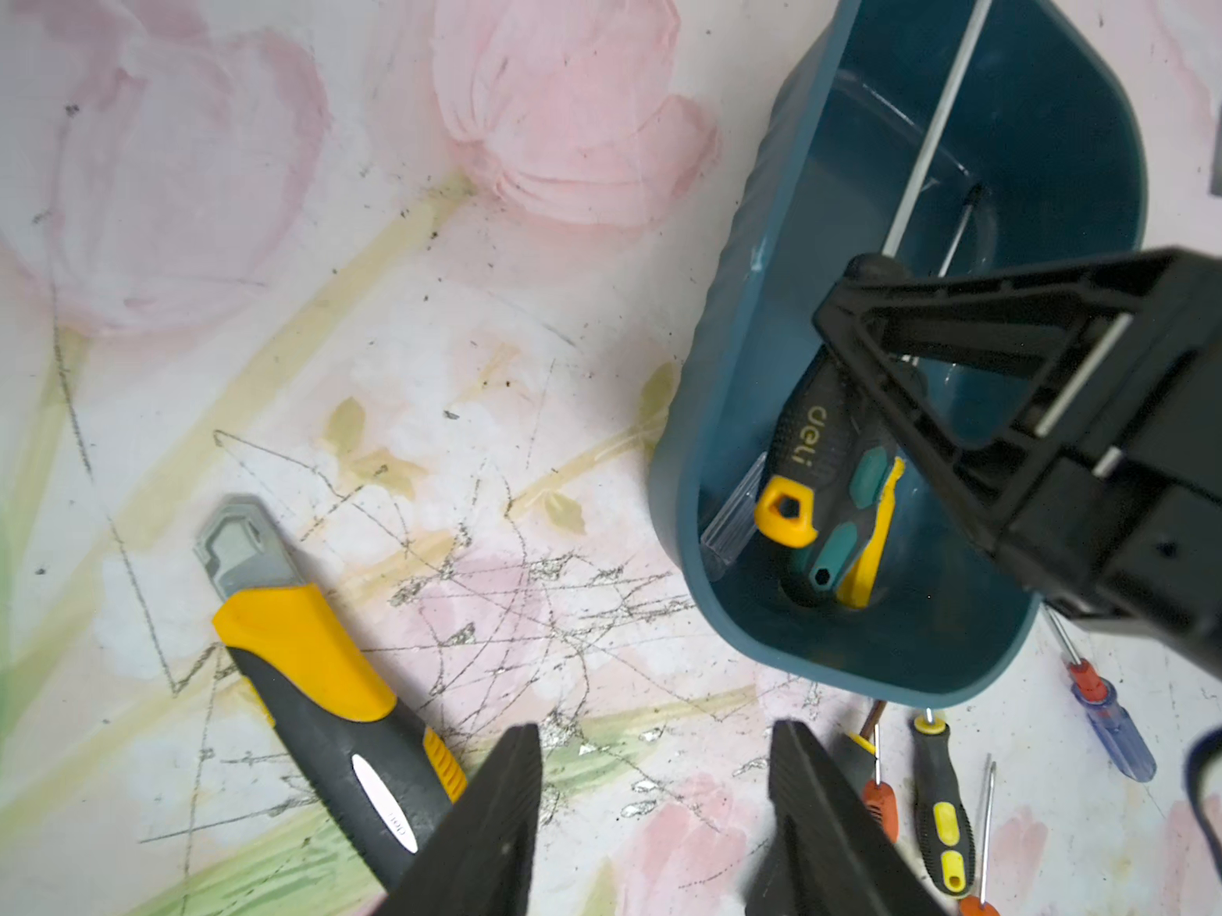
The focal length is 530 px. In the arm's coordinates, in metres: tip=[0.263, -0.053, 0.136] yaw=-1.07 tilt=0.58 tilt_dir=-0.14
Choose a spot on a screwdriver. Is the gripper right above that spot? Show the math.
Screwdriver: pixel (1110, 720)
Spot straight below the gripper: (546, 589)
Offset right in the picture ≈ 0.333 m
Offset up in the picture ≈ -0.102 m
Picture right, in the arm's axes = (cos(yaw), sin(yaw)) = (cos(-1.07), sin(-1.07)) = (0.480, -0.877)
Picture up, in the arm's axes = (-sin(yaw), cos(yaw)) = (0.877, 0.480)
Move = offset right · picture right + offset up · picture up = 0.333 · (0.480, -0.877) + (-0.102) · (0.877, 0.480) = (0.070, -0.341) m
Target = tip + move = (0.263, -0.053) + (0.070, -0.341) = (0.333, -0.394) m
Length of the move = √(0.070² + (-0.341)²) = 0.348 m
Lined up (within 0.02 m)? 0.348 ≥ 0.02, so no
